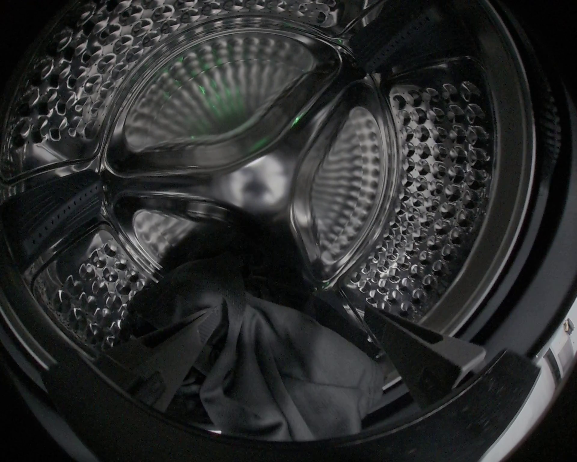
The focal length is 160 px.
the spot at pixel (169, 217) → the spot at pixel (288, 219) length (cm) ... 17
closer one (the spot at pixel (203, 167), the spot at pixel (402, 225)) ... spot at pixel (203, 167)
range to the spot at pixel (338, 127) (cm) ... 19
